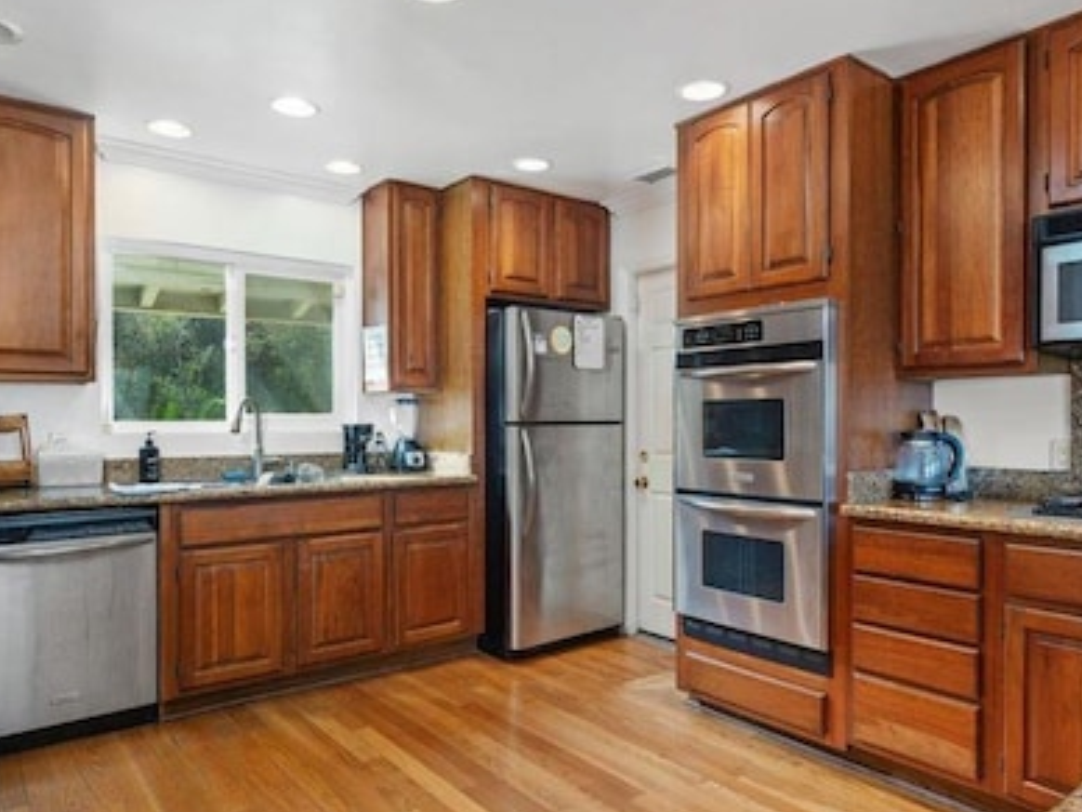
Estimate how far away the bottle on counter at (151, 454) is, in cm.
377.3
